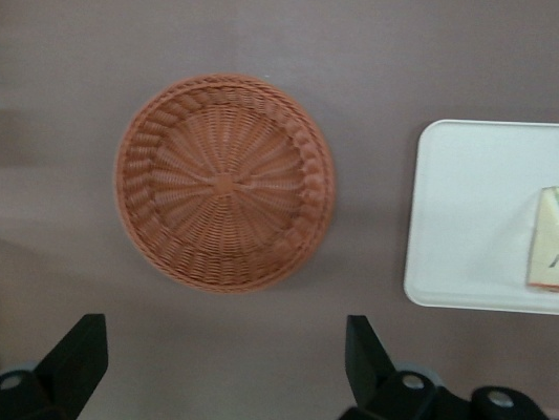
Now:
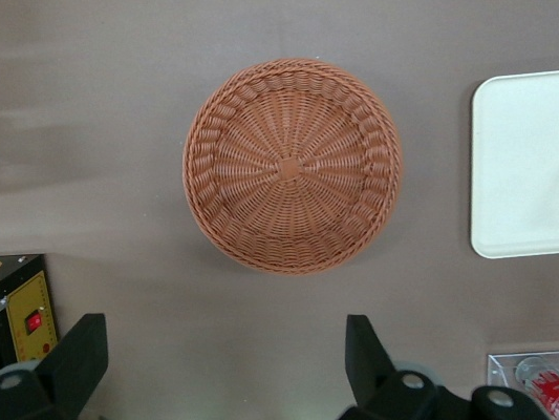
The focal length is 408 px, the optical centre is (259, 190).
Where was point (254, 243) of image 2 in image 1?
[180, 254]
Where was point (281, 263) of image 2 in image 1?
[203, 278]
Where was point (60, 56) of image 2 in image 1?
[17, 42]
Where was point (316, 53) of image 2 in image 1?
[266, 71]
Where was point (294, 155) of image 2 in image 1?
[230, 172]
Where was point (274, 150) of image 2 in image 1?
[211, 163]
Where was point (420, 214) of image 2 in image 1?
[354, 249]
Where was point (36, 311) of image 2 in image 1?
out of view
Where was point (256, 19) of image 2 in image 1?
[210, 31]
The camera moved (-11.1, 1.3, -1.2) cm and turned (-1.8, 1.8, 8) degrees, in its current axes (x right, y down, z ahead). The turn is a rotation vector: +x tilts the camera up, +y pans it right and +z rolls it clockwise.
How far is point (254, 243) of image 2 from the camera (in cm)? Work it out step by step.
Match in image 1: (180, 254)
Lens distortion: small
Corrected for the turn = (180, 254) rotated by (1.8, -1.8, -8) degrees = (176, 253)
Parallax in x = 176 − 254 = -78 px
Pixels from centre = 176 − 259 = -83 px
Depth = (focal length × move right − pixels from centre × move ahead) / parallax = (408 × (-11.1) − (-83) × (-1.2)) / (-78) = (-4528.8 − 99.6) / (-78) = -4628.4 / (-78) = 59.3 cm
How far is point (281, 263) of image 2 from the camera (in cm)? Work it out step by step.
Match in image 1: (203, 278)
Lens distortion: small
Corrected for the turn = (203, 278) rotated by (1.8, -1.8, -8) degrees = (202, 273)
Parallax in x = 202 − 281 = -79 px
Pixels from centre = 202 − 259 = -57 px
Depth = (focal length × move right − pixels from centre × move ahead) / parallax = (408 × (-11.1) − (-57) × (-1.2)) / (-79) = (-4528.8 − 68.4) / (-79) = -4597.2 / (-79) = 58.2 cm
